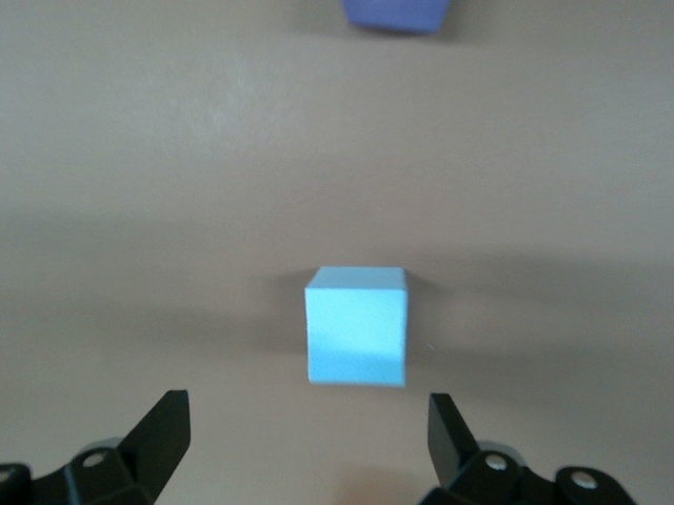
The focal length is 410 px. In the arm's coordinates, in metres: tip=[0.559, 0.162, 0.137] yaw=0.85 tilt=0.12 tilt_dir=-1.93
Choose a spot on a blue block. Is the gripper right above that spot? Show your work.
Blue block: pixel (356, 304)
Where the gripper would land: (334, 336)
Offset right in the picture: about 0.013 m
Offset up in the picture: about 0.020 m
Picture right, in the arm's axes = (cos(yaw), sin(yaw)) = (cos(0.85), sin(0.85)) = (0.660, 0.751)
Picture up, in the arm's axes = (-sin(yaw), cos(yaw)) = (-0.751, 0.660)
Move = offset right * picture right + offset up * picture up = 0.013 * (0.660, 0.751) + 0.020 * (-0.751, 0.660) = (-0.006, 0.023) m
Goal = tip + move = (0.559, 0.162) + (-0.006, 0.023) = (0.553, 0.185) m
Distance to move = sqrt((-0.006)^2 + 0.023^2) = 0.024 m
Lined up (within 0.02 m)? 0.024 >= 0.02, so no
